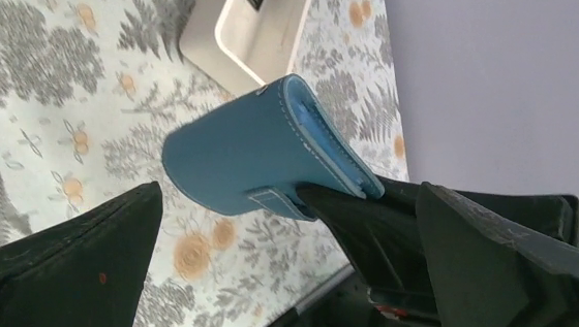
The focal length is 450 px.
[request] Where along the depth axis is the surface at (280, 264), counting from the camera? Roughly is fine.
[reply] 51 centimetres
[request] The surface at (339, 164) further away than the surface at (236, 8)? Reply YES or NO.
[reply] NO
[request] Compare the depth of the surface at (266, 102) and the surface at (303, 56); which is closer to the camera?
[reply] the surface at (266, 102)
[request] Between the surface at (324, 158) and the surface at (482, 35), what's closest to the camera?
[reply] the surface at (324, 158)
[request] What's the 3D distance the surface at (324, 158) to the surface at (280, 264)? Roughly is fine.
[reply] 33 centimetres
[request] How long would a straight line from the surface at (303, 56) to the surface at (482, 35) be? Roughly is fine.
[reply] 33 centimetres
